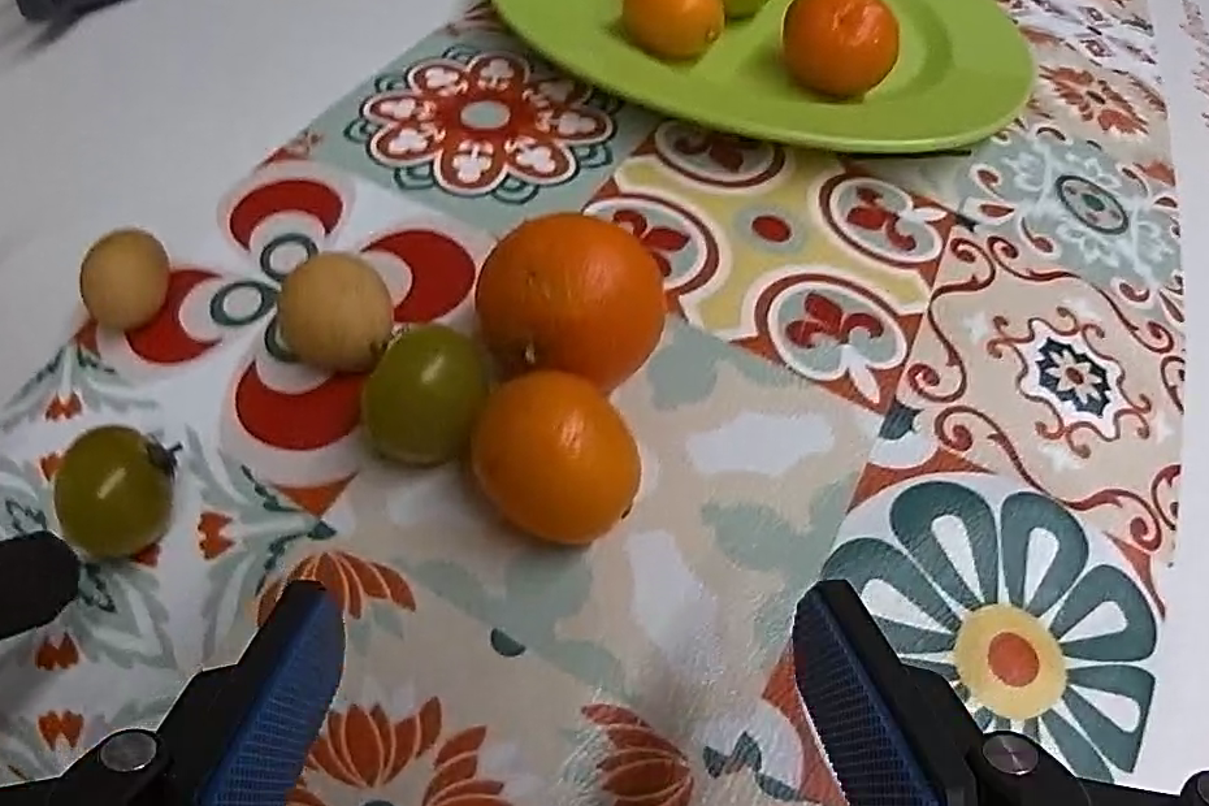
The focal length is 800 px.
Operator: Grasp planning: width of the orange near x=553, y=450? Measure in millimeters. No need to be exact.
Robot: 30
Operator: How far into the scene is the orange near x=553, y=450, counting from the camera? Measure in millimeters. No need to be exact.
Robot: 149
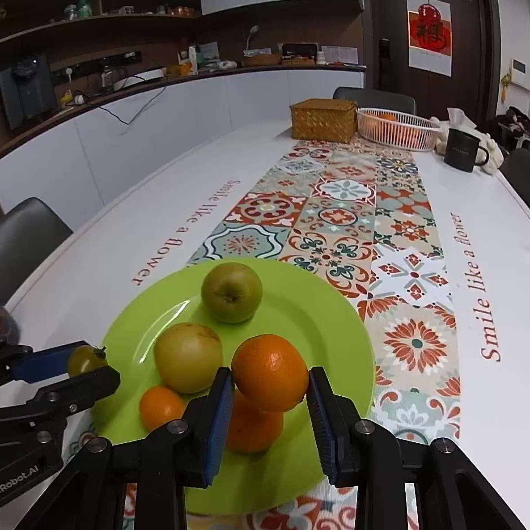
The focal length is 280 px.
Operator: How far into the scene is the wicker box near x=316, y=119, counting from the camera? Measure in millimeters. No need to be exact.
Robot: 579
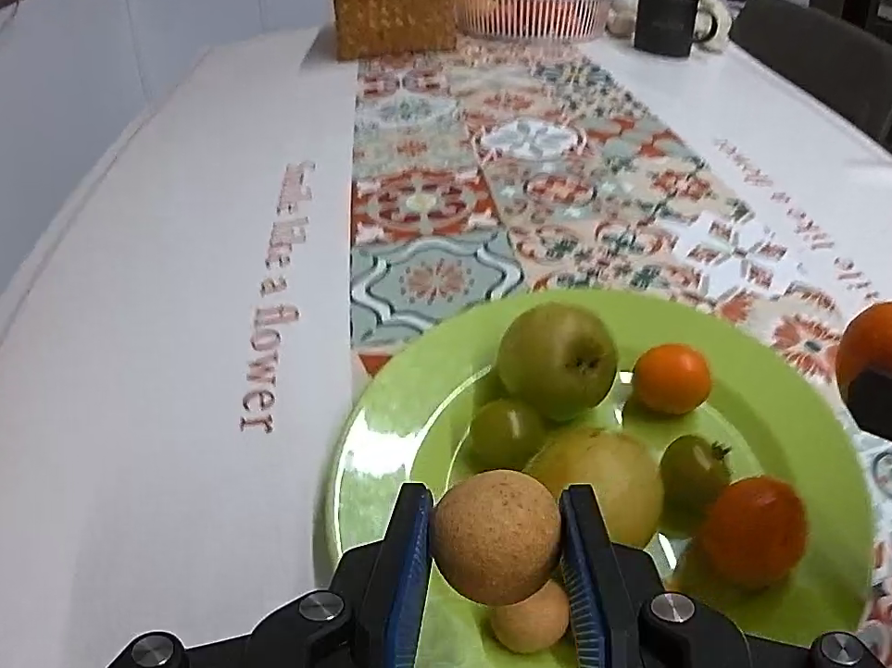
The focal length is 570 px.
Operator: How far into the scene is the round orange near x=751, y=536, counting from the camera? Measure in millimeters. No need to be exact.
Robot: 171
